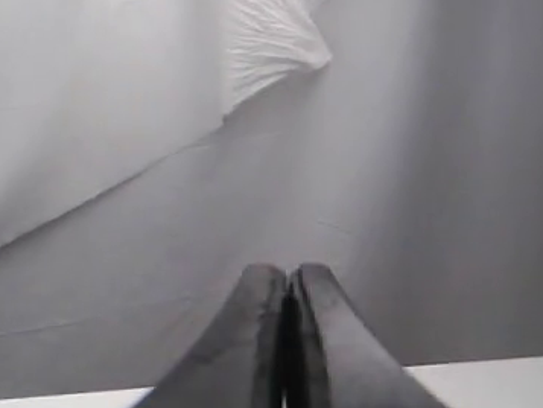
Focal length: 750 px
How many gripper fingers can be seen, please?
Two
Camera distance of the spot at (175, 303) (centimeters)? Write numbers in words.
one hundred thirty-four centimetres
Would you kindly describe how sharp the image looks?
The image is rather soft and slightly blurry, especially around the gripper.
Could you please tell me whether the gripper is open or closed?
Closed, or very nearly
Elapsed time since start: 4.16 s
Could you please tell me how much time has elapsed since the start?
4.16 s
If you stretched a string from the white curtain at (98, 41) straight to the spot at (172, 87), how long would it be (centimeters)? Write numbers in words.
fourteen centimetres
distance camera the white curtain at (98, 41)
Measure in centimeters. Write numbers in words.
one hundred twenty centimetres
